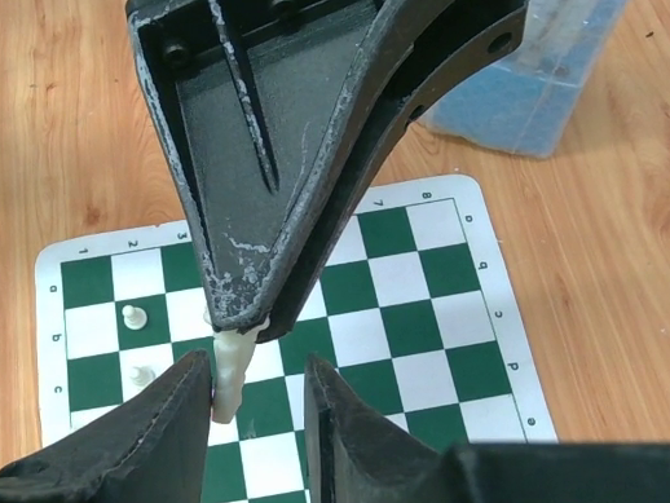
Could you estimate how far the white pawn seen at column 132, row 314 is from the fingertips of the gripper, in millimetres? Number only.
254
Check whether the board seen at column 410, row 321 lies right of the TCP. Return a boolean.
True
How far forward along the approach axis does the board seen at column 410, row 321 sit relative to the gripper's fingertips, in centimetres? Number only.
16
